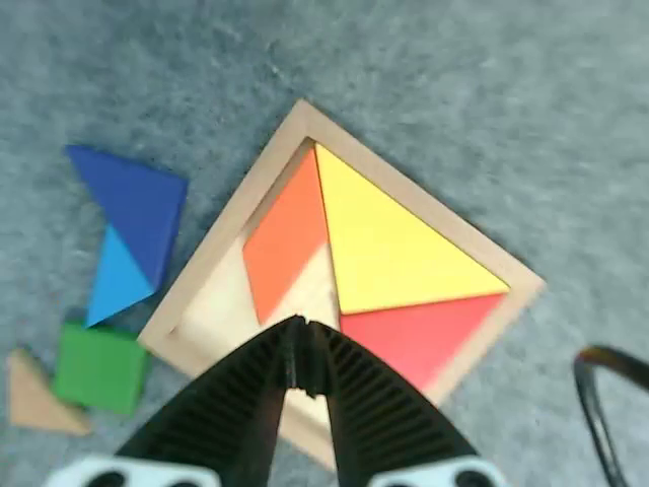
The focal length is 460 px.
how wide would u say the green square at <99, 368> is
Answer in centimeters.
3.8
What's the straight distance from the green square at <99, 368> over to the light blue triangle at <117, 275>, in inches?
1.7
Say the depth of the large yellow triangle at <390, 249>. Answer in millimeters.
181
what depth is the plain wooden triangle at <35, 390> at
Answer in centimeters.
20.1
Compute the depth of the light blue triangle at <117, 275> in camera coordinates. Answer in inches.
7.4
